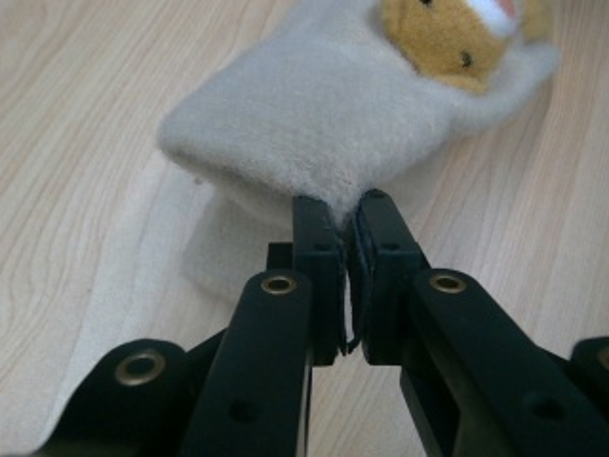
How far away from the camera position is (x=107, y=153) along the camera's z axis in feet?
0.609

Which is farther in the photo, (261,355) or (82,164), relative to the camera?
(82,164)

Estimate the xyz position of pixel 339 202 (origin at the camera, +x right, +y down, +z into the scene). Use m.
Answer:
(0.009, -0.007, 0.106)

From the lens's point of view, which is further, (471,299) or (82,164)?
(82,164)

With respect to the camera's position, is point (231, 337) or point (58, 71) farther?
point (58, 71)

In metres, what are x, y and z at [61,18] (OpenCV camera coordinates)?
(-0.124, -0.107, 0.211)

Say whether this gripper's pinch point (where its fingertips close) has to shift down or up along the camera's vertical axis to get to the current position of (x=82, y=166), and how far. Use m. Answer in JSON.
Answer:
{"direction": "up", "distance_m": 0.023}

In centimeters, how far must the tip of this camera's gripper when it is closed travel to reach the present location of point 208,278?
7.8

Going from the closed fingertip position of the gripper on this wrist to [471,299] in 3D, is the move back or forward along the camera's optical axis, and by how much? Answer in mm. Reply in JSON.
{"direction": "back", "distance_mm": 37}

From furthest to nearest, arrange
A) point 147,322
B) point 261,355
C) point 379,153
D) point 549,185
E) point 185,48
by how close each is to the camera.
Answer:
point 185,48 → point 549,185 → point 147,322 → point 379,153 → point 261,355

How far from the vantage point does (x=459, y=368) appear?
0.058 m

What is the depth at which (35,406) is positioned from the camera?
0.497 ft

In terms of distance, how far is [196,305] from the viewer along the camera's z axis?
16.3cm

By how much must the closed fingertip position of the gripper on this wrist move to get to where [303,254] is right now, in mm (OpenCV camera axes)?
(-6, 10, -27)

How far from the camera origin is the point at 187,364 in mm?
62

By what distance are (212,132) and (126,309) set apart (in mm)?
87

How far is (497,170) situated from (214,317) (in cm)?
13.8

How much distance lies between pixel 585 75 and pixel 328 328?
0.202m

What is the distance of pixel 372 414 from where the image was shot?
151 mm

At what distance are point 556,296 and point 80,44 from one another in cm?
24.8

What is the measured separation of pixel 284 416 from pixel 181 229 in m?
0.134

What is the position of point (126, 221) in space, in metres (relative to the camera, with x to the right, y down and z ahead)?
(-0.075, -0.003, 0.175)

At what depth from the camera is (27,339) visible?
0.522 ft

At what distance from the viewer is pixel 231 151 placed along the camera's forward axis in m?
0.110

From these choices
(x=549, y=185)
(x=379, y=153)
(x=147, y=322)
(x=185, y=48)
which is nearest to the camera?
(x=379, y=153)

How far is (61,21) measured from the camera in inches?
8.27

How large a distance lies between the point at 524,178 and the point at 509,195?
0.46 inches
